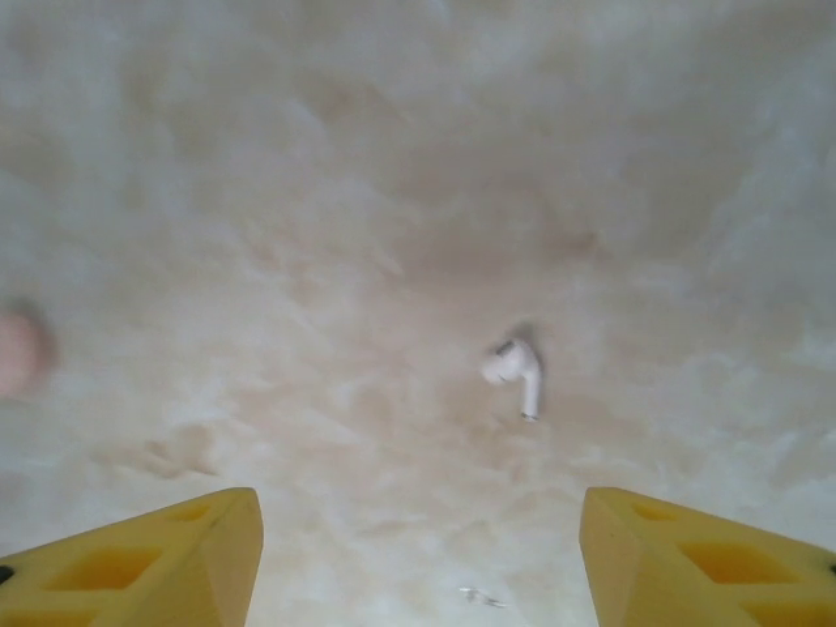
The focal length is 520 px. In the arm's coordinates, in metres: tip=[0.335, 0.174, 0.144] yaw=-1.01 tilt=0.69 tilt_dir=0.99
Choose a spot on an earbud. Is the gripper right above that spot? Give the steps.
Earbud: at (517, 370)
Where the gripper would land: (521, 452)
Offset right in the image ≈ 0.002 m
Offset up in the image ≈ 0.033 m
Image right, in the arm's axes = (cos(yaw), sin(yaw)) = (cos(-1.01), sin(-1.01)) = (0.532, -0.847)
Image up, in the arm's axes = (-sin(yaw), cos(yaw)) = (0.847, 0.532)
Move = offset right × image right + offset up × image up = 0.002 × (0.532, -0.847) + 0.033 × (0.847, 0.532) = (0.029, 0.016) m
New position = tip + move = (0.335, 0.174) + (0.029, 0.016) = (0.364, 0.190) m
Distance to move = √(0.029² + 0.016²) = 0.033 m
Lined up (within 0.02 m)? 0.033 ≥ 0.02, so no
